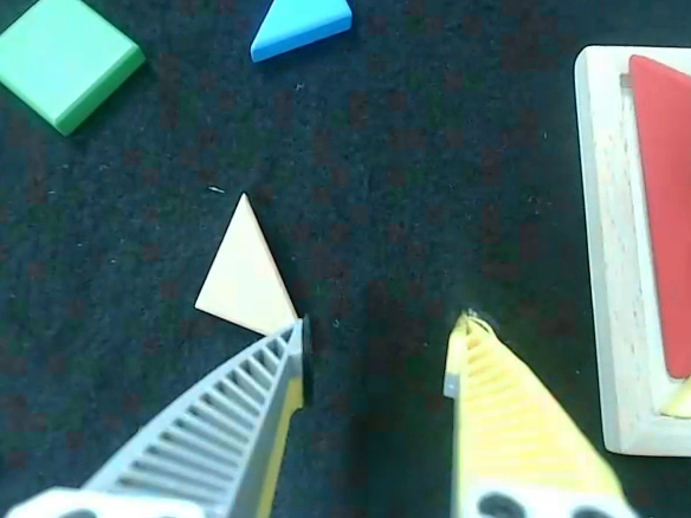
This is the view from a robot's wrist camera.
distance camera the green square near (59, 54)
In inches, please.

6.3 in

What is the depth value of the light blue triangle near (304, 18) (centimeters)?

16.8 cm

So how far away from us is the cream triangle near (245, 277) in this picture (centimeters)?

14.7 cm

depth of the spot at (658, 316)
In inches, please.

5.9 in

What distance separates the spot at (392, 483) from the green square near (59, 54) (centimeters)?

15.6 cm

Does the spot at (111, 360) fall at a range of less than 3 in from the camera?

No

